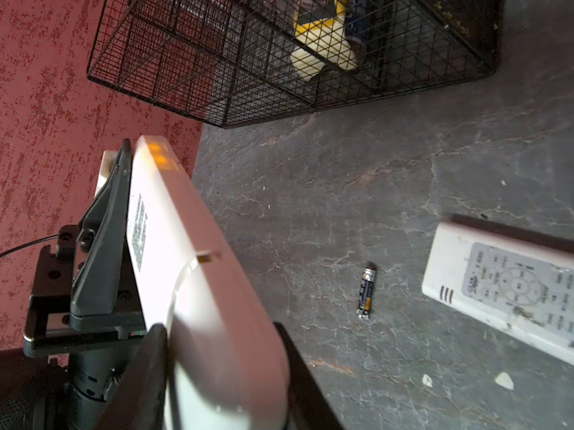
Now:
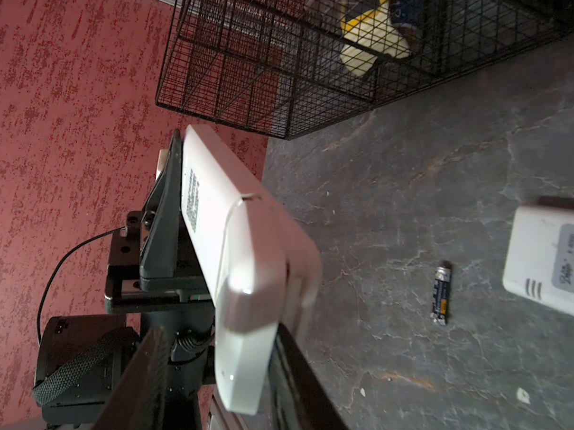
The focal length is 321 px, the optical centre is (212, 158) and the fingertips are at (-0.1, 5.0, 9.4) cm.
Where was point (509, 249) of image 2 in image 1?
[429, 259]
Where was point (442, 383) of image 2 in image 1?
[361, 370]
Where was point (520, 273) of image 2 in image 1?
[437, 280]
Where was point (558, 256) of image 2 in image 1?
[468, 269]
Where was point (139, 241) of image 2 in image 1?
[73, 266]
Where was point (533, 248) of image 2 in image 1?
[449, 260]
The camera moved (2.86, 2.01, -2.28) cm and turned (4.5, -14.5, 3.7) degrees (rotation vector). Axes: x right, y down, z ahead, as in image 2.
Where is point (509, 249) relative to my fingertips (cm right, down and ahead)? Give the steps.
In image 1: (429, 259)
Lens distortion: small
Without the rotation = (429, 259) rotated by (-4.5, 14.5, -3.7) degrees = (596, 297)
Disparity in x = 596 - 509 = 87 px
Pixels from centre = 596 - 212 = 384 px
Depth = (focal length · move right - pixels from centre · move ahead) / disparity = (321 · 2.86 - 384 · (-2.28)) / 87 = (918.06 - (-875.52)) / 87 = 1793.58 / 87 = 20.6 cm
Right of the camera ≈ 19.1 cm
Down from the camera ≈ 5.5 cm
From the fingertips = (right, down, depth) - fingertips = (19.1, 5.5, 20.6) - (-0.1, 5.0, 9.4) = (19.2, 0.5, 11.2) cm
Between the fingers? no
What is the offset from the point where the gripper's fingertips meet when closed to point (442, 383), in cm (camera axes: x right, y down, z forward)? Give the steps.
In image 1: (361, 370)
Lens distortion: small
Without the rotation = (361, 370) rotated by (-4.5, 14.5, -3.7) degrees = (510, 438)
Disparity in x = 510 - 442 = 68 px
Pixels from centre = 510 - 212 = 298 px
Depth = (focal length · move right - pixels from centre · move ahead) / disparity = (321 · 2.86 - 298 · (-2.28)) / 68 = (918.06 - (-679.44)) / 68 = 1597.5 / 68 = 23.5 cm
Right of the camera ≈ 16.9 cm
Down from the camera ≈ 15.5 cm
From the fingertips = (right, down, depth) - fingertips = (16.9, 15.5, 23.5) - (-0.1, 5.0, 9.4) = (17.0, 10.5, 14.1) cm
Between the fingers? no
